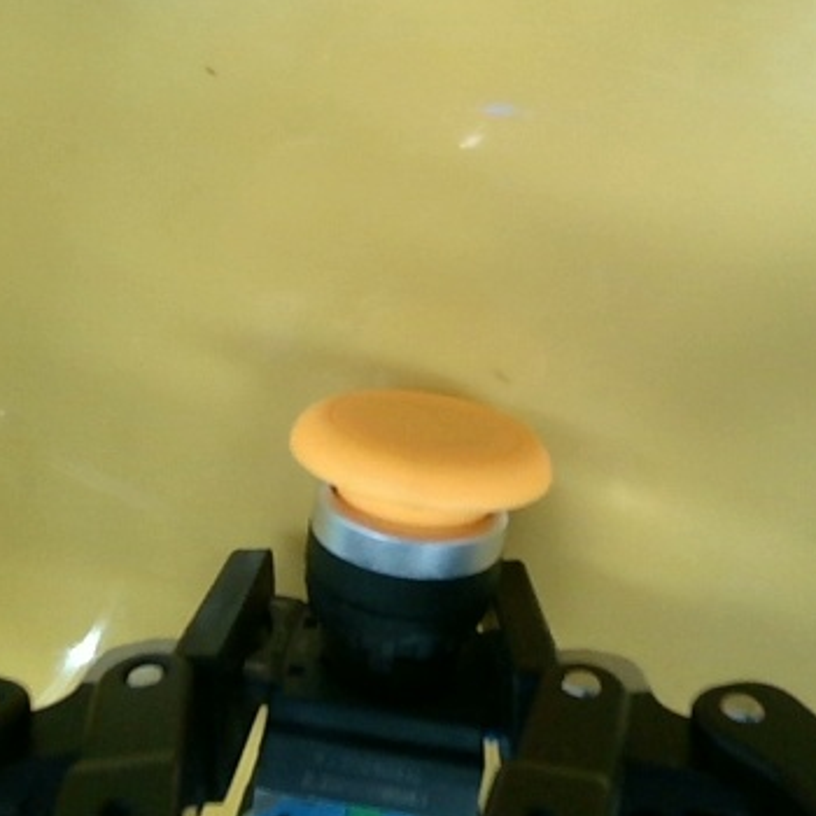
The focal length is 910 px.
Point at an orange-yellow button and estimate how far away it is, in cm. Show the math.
Location: (416, 460)
Opposite edges: (299, 460), (549, 460)
Size in the image = 549 - 299 = 250 px
Physical size ~ 3.9 cm
Distance from the camera = focal length * physical size / size in the image = 910 * 3.9 / 250 = 14.2 cm
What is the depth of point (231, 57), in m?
0.160
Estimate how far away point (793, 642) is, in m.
0.179
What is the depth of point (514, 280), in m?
0.165
